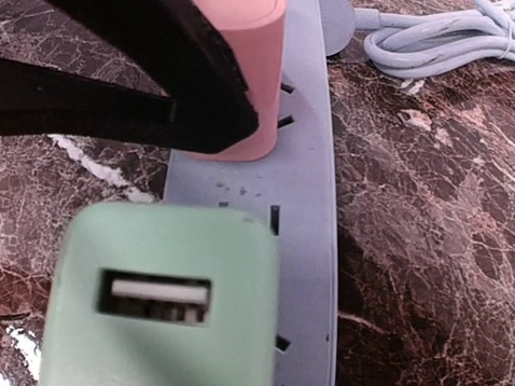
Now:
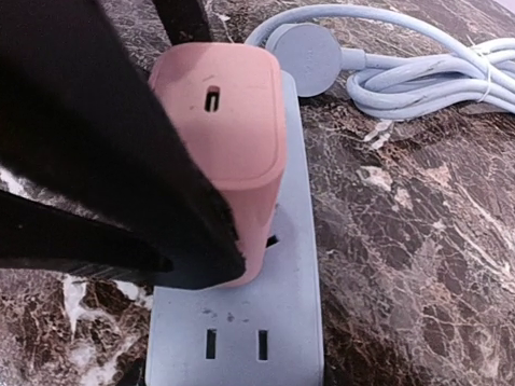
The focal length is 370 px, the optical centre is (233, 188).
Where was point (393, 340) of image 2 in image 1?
[448, 264]
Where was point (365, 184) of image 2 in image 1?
[407, 126]
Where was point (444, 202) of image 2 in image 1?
[481, 139]
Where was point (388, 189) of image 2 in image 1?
[428, 129]
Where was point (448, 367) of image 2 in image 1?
[500, 290]
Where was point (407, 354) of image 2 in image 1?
[462, 277]
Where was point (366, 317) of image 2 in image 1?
[421, 244]
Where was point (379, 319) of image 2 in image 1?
[433, 246]
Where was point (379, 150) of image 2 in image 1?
[416, 95]
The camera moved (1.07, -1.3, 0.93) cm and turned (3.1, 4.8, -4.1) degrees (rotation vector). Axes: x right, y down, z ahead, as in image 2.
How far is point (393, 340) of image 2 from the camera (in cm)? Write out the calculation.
In image 1: (448, 264)
Lens distortion: too large to triangulate
Depth ≈ 11.3 cm
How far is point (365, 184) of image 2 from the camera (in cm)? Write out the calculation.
In image 1: (407, 126)
Lens distortion: too large to triangulate
Depth ≈ 15.1 cm
